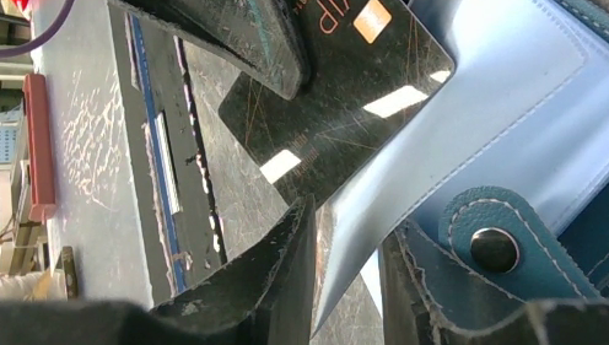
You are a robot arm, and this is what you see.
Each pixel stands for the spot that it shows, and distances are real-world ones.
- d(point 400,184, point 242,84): 7.4 cm
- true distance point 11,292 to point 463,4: 120.9 cm
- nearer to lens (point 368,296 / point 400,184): Point 400,184
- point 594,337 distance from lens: 3.1 cm
